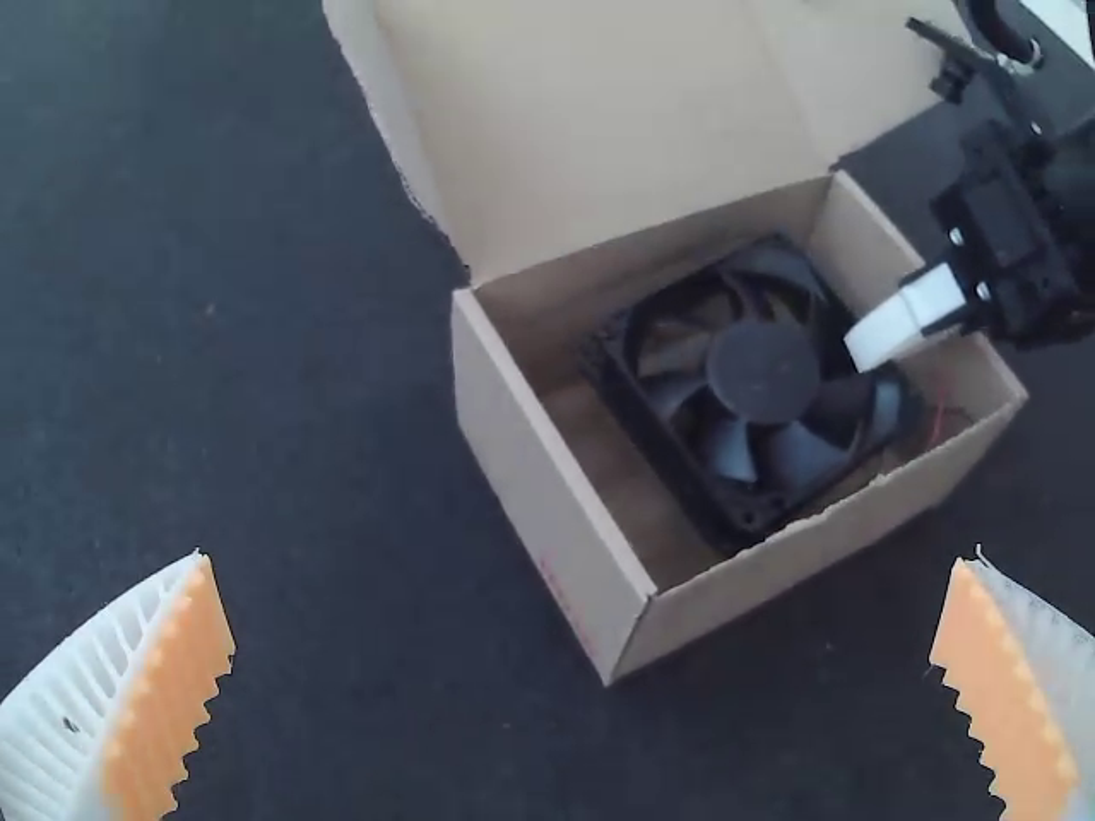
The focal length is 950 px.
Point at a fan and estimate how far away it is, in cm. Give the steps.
Location: (762, 385)
Opposite edges: (673, 284), (829, 490)
Size in pixels = √((829 - 673)² + (490 - 284)²) = 258 px
Actual size ≈ 9.5 cm
Distance from the camera = focal length × actual size / size in pixels = 950 × 9.5 / 258 = 35.0 cm
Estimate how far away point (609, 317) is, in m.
0.344
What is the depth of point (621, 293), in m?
0.369
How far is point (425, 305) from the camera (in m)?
0.424
